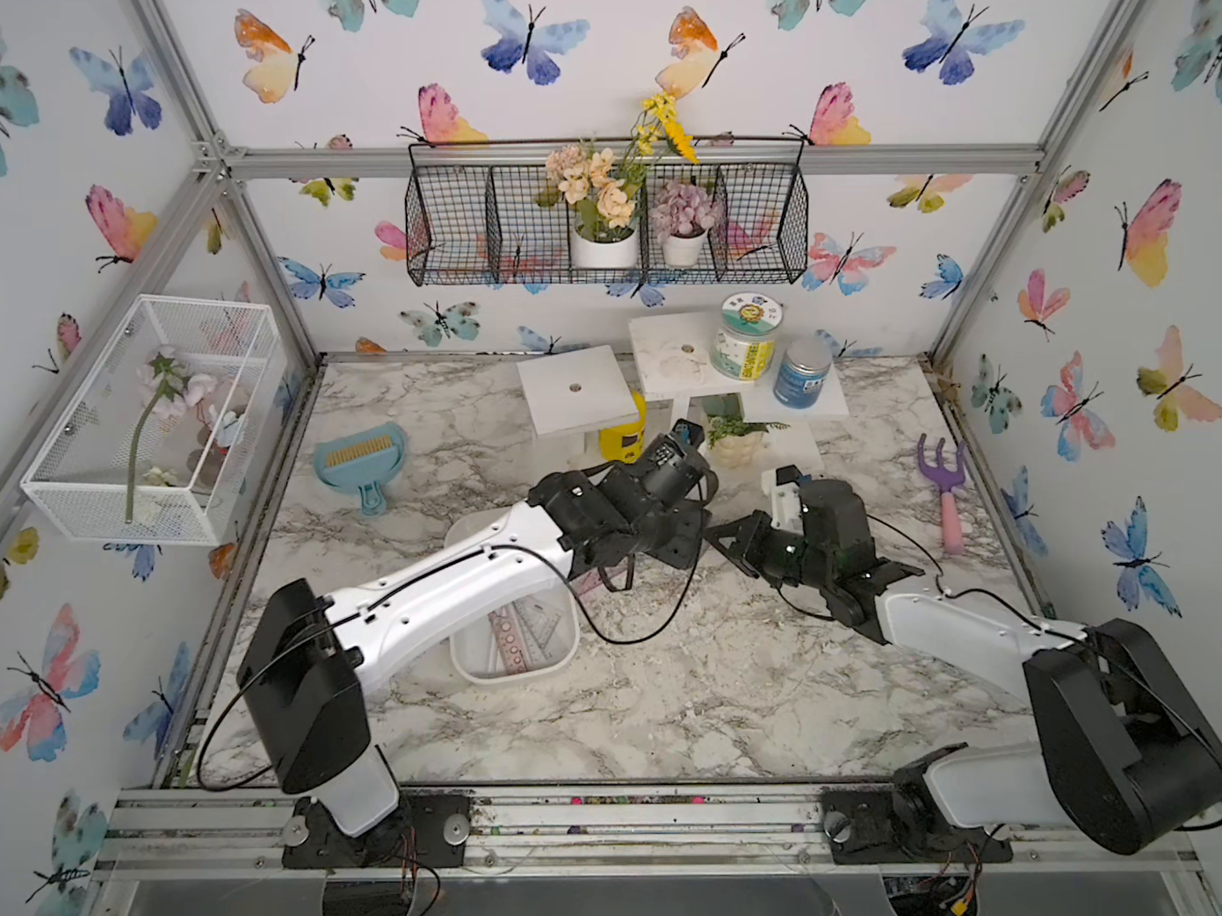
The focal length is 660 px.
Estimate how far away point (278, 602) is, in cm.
45.1
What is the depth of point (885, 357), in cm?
124.5
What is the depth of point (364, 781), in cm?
57.6
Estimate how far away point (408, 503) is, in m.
1.04
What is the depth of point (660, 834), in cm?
76.3
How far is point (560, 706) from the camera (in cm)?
84.6
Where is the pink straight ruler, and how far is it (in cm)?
(509, 631), 90.4 cm
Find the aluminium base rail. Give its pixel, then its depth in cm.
(632, 830), 76.3 cm
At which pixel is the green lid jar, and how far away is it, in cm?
(743, 344), 84.1 cm
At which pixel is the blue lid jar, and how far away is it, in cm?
(799, 381), 90.4 cm
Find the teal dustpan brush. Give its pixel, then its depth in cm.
(359, 463), 106.4 cm
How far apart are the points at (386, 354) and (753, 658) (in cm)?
85.4
